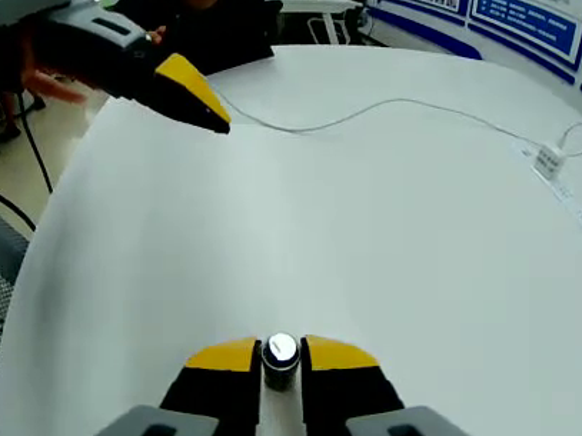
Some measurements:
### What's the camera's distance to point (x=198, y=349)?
Somewhere near 0.156 m.

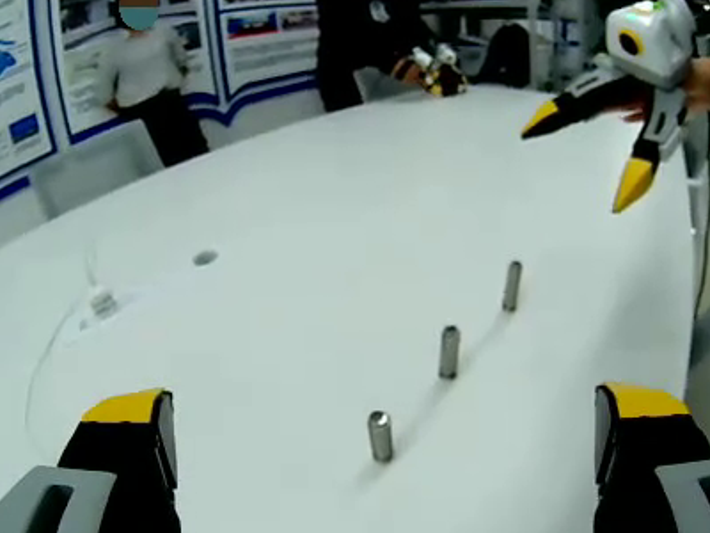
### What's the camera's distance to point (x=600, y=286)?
Somewhere near 0.372 m.

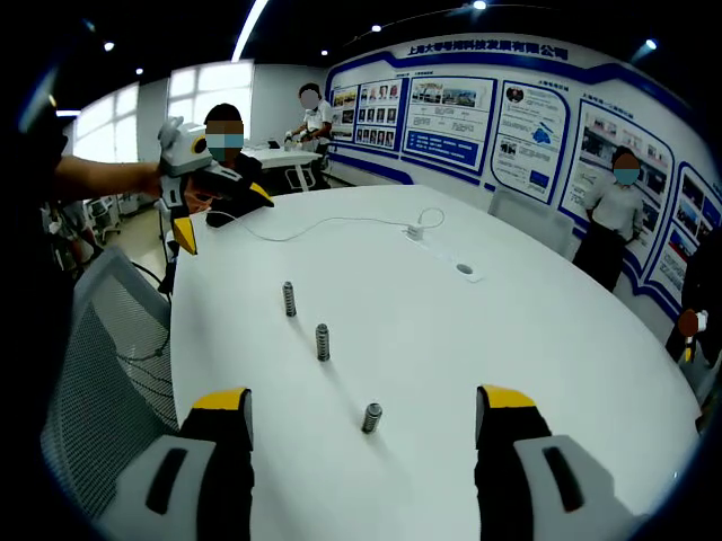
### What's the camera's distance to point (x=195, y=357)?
Somewhere near 0.256 m.

